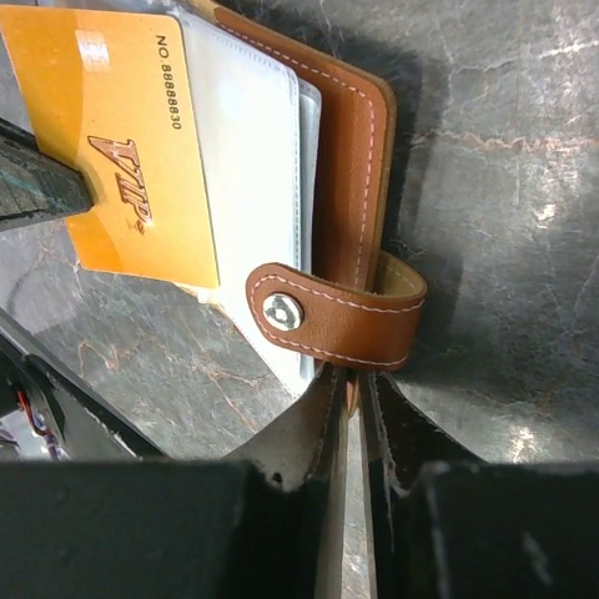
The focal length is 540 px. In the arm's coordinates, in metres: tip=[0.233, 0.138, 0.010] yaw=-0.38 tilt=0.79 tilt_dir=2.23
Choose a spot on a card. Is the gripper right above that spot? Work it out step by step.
Card: at (99, 61)
Spot straight below the gripper: (367, 355)
Error right in the picture ≈ -0.067 m
Error up in the picture ≈ 0.074 m
Picture right, in the arm's axes = (cos(yaw), sin(yaw)) = (cos(-0.38), sin(-0.38)) = (0.929, -0.371)
Picture up, in the arm's axes = (-sin(yaw), cos(yaw)) = (0.371, 0.929)
Move = error right × picture right + error up × picture up = -0.067 × (0.929, -0.371) + 0.074 × (0.371, 0.929) = (-0.035, 0.094) m
Goal = tip + move = (0.233, 0.138) + (-0.035, 0.094) = (0.198, 0.232) m
Distance to move = √((-0.035)² + 0.094²) = 0.100 m
Lined up (within 0.02 m)? 0.100 ≥ 0.02, so no
